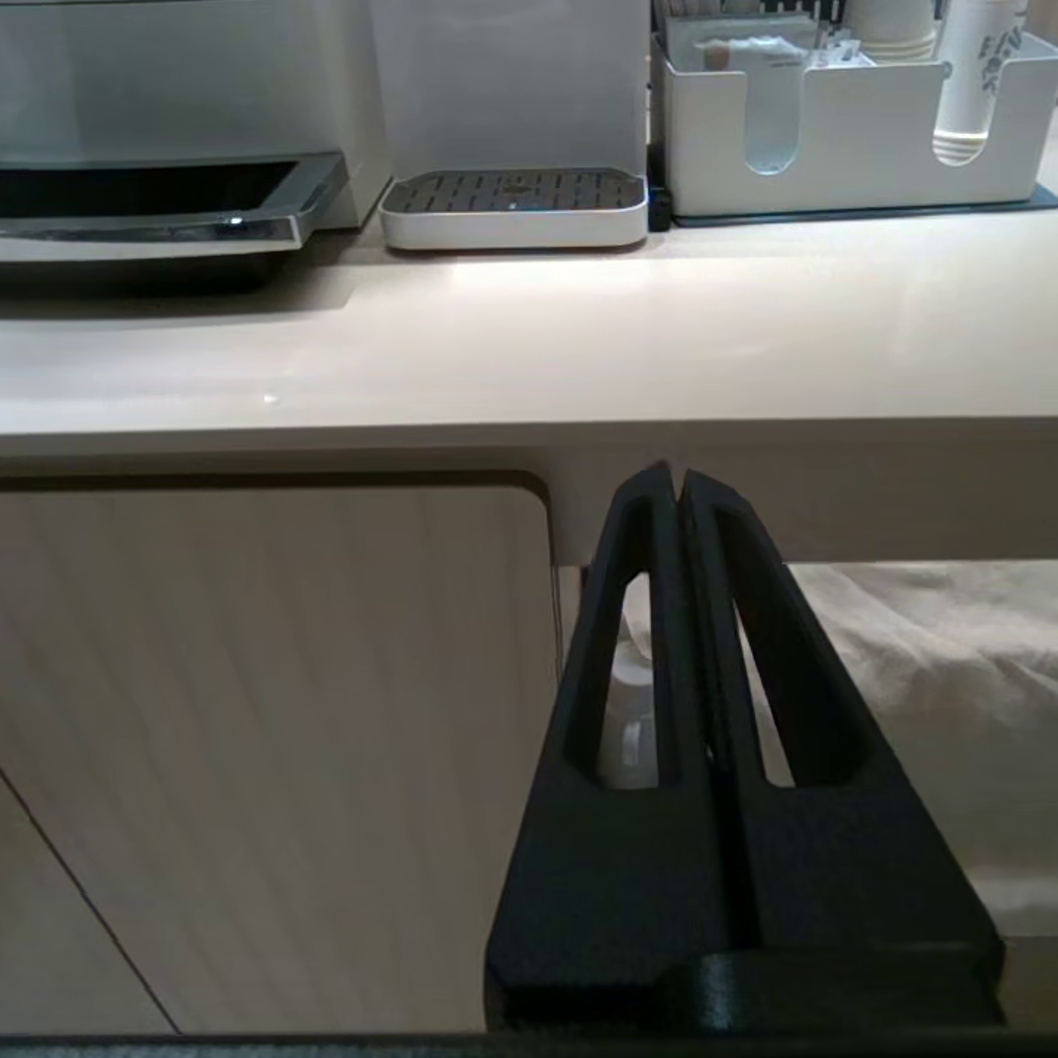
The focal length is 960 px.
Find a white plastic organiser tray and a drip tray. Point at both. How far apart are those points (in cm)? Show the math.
White plastic organiser tray: pixel (851, 134), depth ≈ 67.7 cm
Drip tray: pixel (516, 209), depth ≈ 66.2 cm
Difference across the image ≈ 24.4 cm
Depth difference = 67.7 - 66.2 = 1.5 cm
Distance = sqrt(difference across the image^2 + depth difference^2) = sqrt(24.4^2 + 1.5^2) = 24.4 cm
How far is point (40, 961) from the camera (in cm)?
86.0
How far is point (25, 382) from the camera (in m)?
0.545
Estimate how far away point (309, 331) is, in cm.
58.5
